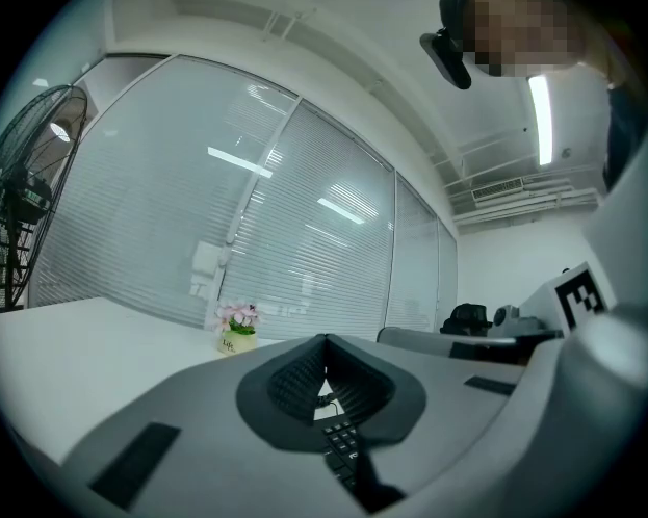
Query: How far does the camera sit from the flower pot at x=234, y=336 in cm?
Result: 37.8
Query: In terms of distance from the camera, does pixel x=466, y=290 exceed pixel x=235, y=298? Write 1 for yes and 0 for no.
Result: 1
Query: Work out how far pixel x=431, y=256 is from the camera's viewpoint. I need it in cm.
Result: 152.1
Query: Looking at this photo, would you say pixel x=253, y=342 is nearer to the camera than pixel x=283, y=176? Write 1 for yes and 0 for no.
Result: 1
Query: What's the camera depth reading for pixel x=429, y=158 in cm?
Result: 187.5
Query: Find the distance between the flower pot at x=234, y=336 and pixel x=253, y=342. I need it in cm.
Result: 5.8
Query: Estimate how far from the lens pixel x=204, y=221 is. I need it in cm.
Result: 51.5
